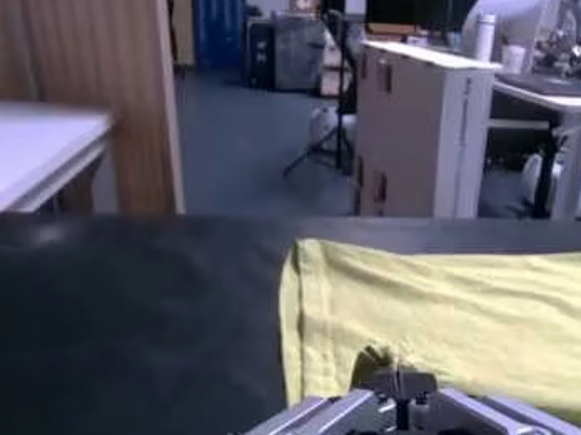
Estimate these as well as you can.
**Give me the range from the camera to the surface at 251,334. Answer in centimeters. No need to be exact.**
36 centimeters

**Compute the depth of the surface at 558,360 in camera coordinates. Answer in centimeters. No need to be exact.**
32 centimeters

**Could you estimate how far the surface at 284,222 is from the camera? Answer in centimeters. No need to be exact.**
54 centimeters

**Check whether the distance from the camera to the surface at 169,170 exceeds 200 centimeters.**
no

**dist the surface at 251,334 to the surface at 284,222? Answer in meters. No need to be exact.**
0.19 meters

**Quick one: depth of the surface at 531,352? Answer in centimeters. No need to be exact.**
33 centimeters

